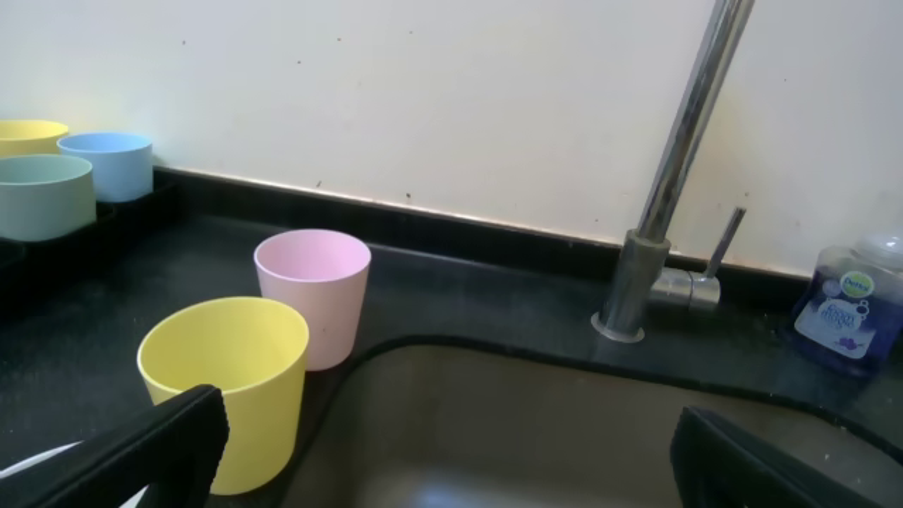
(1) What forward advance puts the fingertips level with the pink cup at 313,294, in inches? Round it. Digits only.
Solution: 7
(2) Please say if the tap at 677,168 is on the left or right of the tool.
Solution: right
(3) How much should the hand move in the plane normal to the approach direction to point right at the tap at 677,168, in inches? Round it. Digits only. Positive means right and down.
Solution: (7, 1)
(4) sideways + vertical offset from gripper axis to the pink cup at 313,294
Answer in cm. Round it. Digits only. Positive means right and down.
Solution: (-9, 8)
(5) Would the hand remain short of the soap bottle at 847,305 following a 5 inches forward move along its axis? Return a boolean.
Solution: True
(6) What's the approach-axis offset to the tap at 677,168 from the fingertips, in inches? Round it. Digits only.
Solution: 11
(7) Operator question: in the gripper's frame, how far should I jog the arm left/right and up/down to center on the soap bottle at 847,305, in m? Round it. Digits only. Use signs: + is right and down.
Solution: (0.33, 0.14)
